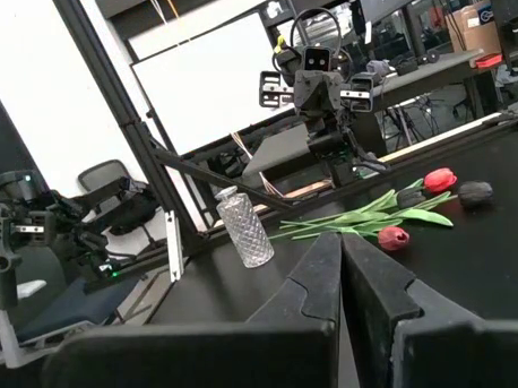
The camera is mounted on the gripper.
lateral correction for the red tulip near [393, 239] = right
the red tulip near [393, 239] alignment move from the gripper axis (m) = right by 0.092, then down by 0.172
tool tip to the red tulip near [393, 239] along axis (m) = 0.315
